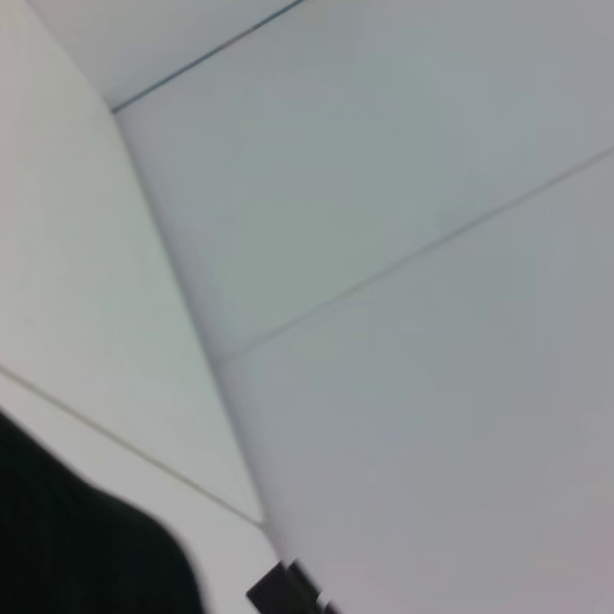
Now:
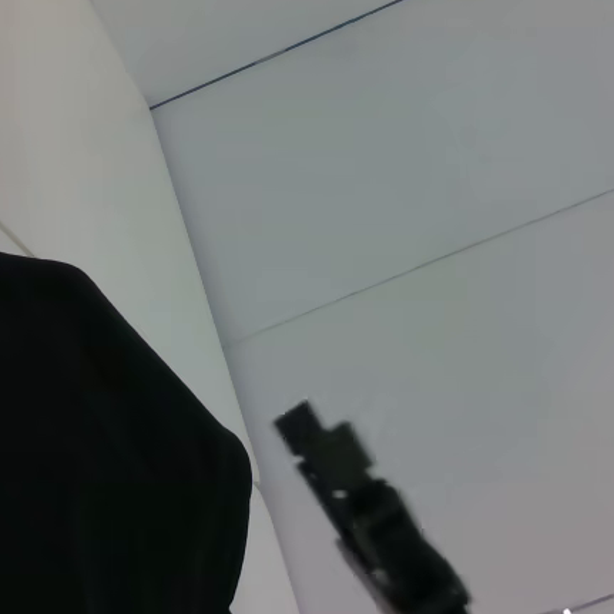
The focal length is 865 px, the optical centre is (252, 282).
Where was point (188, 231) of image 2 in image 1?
[165, 239]
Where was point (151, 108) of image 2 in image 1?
[114, 112]
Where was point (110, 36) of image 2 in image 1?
[58, 30]
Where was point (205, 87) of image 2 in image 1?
[173, 78]
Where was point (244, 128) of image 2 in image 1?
[218, 118]
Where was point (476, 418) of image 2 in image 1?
[511, 425]
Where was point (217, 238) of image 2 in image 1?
[196, 244]
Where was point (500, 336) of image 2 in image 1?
[530, 325]
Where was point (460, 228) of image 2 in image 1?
[472, 203]
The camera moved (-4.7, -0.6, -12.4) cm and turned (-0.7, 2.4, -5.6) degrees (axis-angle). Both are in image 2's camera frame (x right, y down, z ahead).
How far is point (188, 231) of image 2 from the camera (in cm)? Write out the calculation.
In image 1: (165, 239)
Lens distortion: small
Corrected for the turn = (165, 239) rotated by (0.7, -2.4, 5.6) degrees = (133, 218)
Shift in x = 133 − 188 = -55 px
Pixels from centre = 133 − 252 = -119 px
Depth = (focal length × move right − pixels from centre × move ahead) ÷ shift = (865 × (-4.7) − (-119) × (-12.4)) ÷ (-55) = (-4065.5 − 1475.6) ÷ (-55) = -5541.1 ÷ (-55) = 100.7 cm
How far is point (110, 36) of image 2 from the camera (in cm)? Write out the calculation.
In image 1: (58, 30)
Lens distortion: small
Corrected for the turn = (58, 30) rotated by (0.7, -2.4, 5.6) degrees = (45, -4)
Shift in x = 45 − 110 = -65 px
Pixels from centre = 45 − 252 = -207 px
Depth = (focal length × move right − pixels from centre × move ahead) ÷ shift = (865 × (-4.7) − (-207) × (-12.4)) ÷ (-65) = (-4065.5 − 2566.8) ÷ (-65) = -6632.3 ÷ (-65) = 102.0 cm
